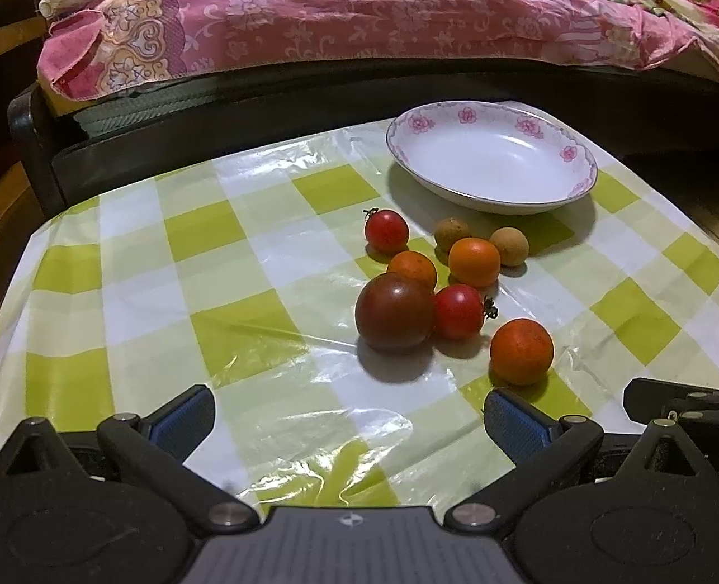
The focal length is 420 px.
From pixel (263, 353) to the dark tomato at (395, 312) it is 0.075 m.
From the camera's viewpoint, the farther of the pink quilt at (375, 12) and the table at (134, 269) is the pink quilt.
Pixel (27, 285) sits 0.236 m from the camera.
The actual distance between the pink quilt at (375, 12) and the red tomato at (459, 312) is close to 0.318 m.
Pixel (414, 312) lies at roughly 0.203 m from the camera.
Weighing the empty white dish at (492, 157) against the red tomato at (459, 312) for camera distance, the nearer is the red tomato.
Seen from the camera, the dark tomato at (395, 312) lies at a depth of 0.201 m.
